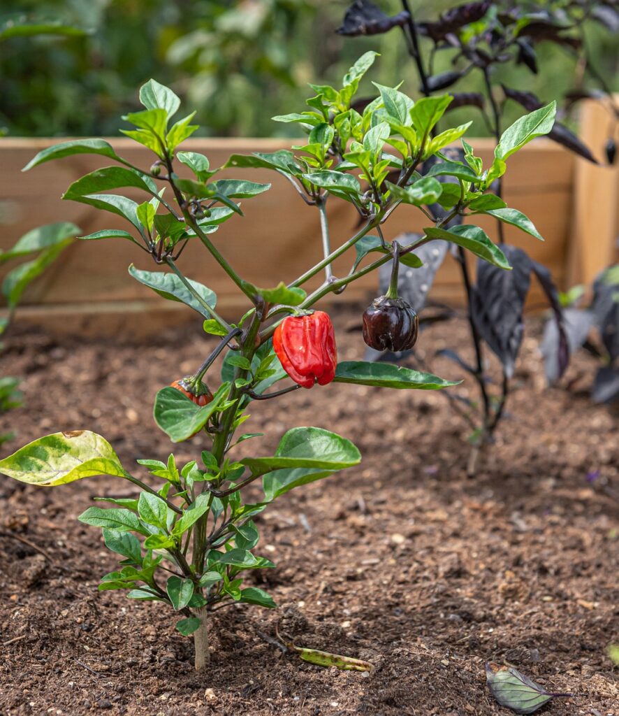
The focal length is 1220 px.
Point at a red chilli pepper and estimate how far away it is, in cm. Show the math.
Location: (307, 348)
Opposite edges: (297, 317), (318, 384)
Apparent size = sqrt((318 - 297)^2 + (384 - 317)^2) = 70 px
Physical size ≈ 4.1 cm
Depth = focal length * physical size / apparent size = 1220 * 4.1 / 70 = 71.5 cm
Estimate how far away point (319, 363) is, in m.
0.692
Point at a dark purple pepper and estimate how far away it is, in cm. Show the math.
Location: (390, 324)
Opposite edges: (365, 309), (416, 340)
Apparent size = sqrt((416 - 365)^2 + (340 - 309)^2) = 60 px
Physical size ≈ 3.5 cm
Depth = focal length * physical size / apparent size = 1220 * 3.5 / 60 = 71.2 cm
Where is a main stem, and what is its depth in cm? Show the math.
Location: (219, 455)
Opposite edges: (196, 667), (259, 306)
Apparent size = sqrt((259 - 196)^2 + (667 - 306)^2) = 366 px
Physical size ≈ 23.3 cm
Depth = focal length * physical size / apparent size = 1220 * 23.3 / 366 = 77.7 cm
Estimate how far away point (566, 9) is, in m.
1.156
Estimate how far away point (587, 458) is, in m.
1.204
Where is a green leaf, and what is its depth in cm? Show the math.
Location: (388, 377)
Opposite edges: (336, 369), (458, 384)
Apparent size = sqrt((458 - 336)^2 + (384 - 369)^2) = 123 px
Physical size ≈ 7.3 cm
Depth = focal length * physical size / apparent size = 1220 * 7.3 / 123 = 72.4 cm
